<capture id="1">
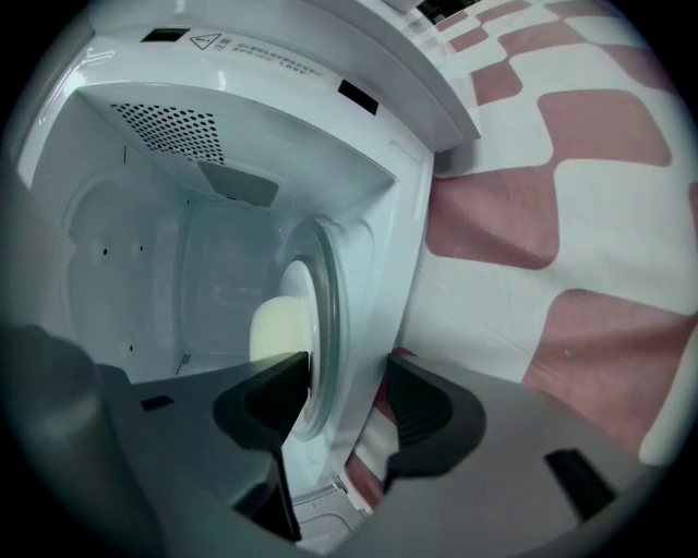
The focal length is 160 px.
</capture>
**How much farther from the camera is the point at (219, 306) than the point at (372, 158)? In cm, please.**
From the viewpoint, the point at (219, 306) is farther than the point at (372, 158) by approximately 17.6 cm.

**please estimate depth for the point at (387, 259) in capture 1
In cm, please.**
The point at (387, 259) in capture 1 is at a depth of 8.5 cm.

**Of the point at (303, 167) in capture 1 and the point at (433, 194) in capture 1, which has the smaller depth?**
Of the point at (303, 167) in capture 1 and the point at (433, 194) in capture 1, the lower depth value goes to the point at (303, 167) in capture 1.

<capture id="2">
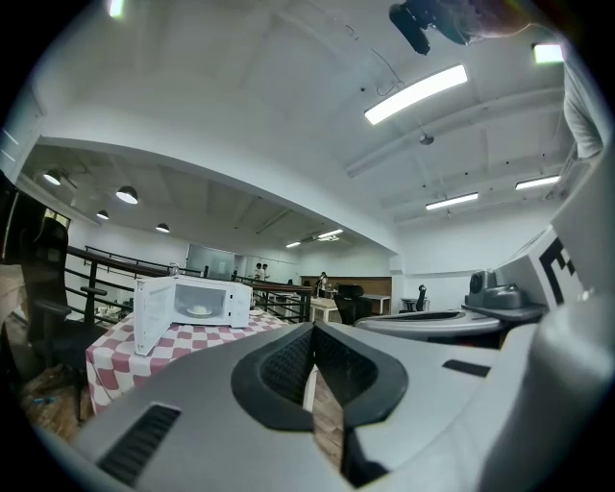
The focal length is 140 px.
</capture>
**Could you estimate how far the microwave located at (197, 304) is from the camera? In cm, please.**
Measured from the camera, the microwave located at (197, 304) is 71.4 cm away.

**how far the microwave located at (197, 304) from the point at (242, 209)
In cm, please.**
The point at (242, 209) lies at a distance from the microwave located at (197, 304) of about 449.1 cm.

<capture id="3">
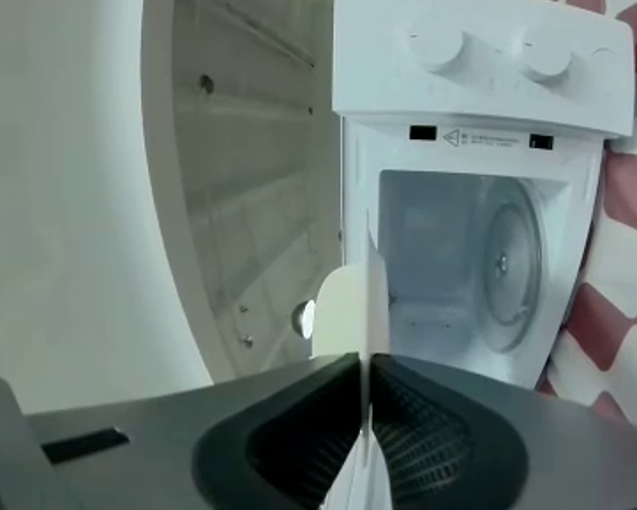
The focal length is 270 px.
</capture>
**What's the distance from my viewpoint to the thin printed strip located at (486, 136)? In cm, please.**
The thin printed strip located at (486, 136) appears at a camera distance of 17.2 cm.

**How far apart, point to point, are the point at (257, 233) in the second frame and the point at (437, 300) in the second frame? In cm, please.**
A string stretched from the point at (257, 233) in the second frame to the point at (437, 300) in the second frame would measure 680.8 cm.

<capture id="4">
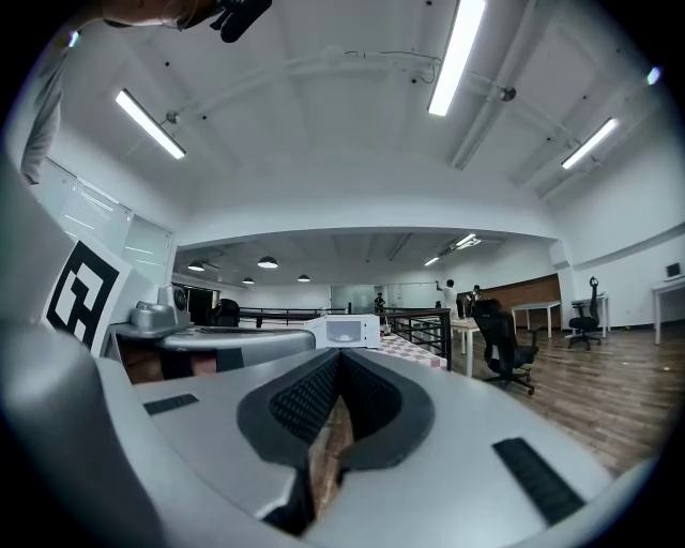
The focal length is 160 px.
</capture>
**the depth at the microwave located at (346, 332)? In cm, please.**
The depth at the microwave located at (346, 332) is 128.3 cm.

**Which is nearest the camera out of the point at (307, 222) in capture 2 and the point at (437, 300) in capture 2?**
Weighing the point at (307, 222) in capture 2 against the point at (437, 300) in capture 2 for camera distance, the nearer is the point at (437, 300) in capture 2.

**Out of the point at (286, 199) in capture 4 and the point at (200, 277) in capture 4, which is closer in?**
In the comparison between the point at (286, 199) in capture 4 and the point at (200, 277) in capture 4, the closer to the camera is the point at (286, 199) in capture 4.

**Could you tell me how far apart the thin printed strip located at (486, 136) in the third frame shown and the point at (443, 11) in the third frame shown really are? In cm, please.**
The distance of the thin printed strip located at (486, 136) in the third frame shown from the point at (443, 11) in the third frame shown is about 10.2 cm.

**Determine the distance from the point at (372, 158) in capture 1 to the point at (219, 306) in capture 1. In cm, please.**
The vector from the point at (372, 158) in capture 1 to the point at (219, 306) in capture 1 has a length of 31.9 cm.

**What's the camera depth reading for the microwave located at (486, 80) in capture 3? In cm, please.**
Looking through the camera, the microwave located at (486, 80) in capture 3 is about 13.3 cm away.

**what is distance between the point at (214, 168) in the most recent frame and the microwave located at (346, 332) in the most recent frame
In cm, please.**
The actual distance between the point at (214, 168) in the most recent frame and the microwave located at (346, 332) in the most recent frame is close to 389.8 cm.

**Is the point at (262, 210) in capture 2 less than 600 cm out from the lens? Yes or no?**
Yes

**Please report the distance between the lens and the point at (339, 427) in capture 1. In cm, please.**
From the look of it, the point at (339, 427) in capture 1 is 9.3 cm from the camera.

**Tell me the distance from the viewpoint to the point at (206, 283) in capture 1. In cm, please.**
The point at (206, 283) in capture 1 lies at roughly 22.6 cm from the camera.

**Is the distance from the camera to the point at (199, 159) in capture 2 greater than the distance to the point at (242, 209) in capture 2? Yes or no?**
No

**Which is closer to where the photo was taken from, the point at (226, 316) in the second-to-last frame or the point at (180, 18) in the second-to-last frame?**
When the point at (226, 316) in the second-to-last frame and the point at (180, 18) in the second-to-last frame are compared by distance to the camera, the closer is the point at (180, 18) in the second-to-last frame.

